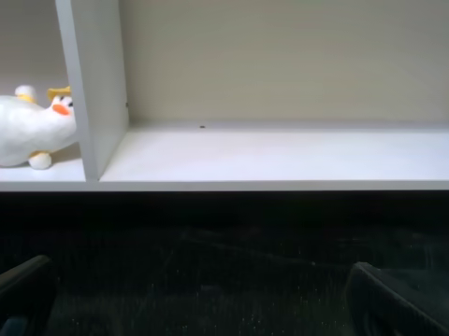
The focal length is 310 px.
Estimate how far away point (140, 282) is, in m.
0.310
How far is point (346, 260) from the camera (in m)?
0.339
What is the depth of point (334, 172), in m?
0.333
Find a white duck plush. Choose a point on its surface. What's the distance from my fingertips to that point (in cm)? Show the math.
Where the fingertips would meet: pixel (202, 264), depth: about 9.9 cm
White duck plush: pixel (22, 131), depth: about 31.4 cm
Forward = object depth - fingertip depth = 31.4 - 9.9 = 21.5 cm
Right of the fingertips: about -18.4 cm
Down from the fingertips: about -7.2 cm
Straight-line distance = sqrt(forward^2 + right^2 + down^2) = sqrt(21.5^2 + (-18.4)^2 + (-7.2)^2) = 29.2 cm
